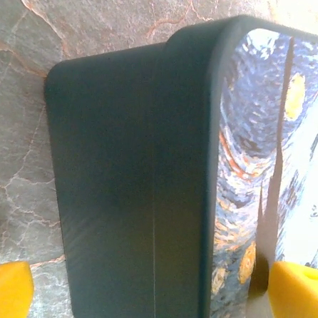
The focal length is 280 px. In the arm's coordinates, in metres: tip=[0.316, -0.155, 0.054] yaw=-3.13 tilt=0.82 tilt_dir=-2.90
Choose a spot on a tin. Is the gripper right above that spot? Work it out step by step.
Tin: at (112, 192)
Spot straight below the gripper: (148, 275)
Offset right in the image: about -0.010 m
Offset up in the image: about 0.031 m
Image right, in the arm's axes = (cos(yaw), sin(yaw)) = (cos(-3.13), sin(-3.13)) = (-1.000, -0.012)
Image up, in the arm's axes = (-sin(yaw), cos(yaw)) = (0.012, -1.000)
Move = offset right * image right + offset up * image up = -0.010 * (-1.000, -0.012) + 0.031 * (0.012, -1.000) = (0.010, -0.031) m
Goal = tip + move = (0.316, -0.155) + (0.010, -0.031) = (0.326, -0.186) m
Length of the move = sqrt(0.010^2 + (-0.031)^2) = 0.033 m
Lined up (within 0.02 m)? 0.033 >= 0.02, so no
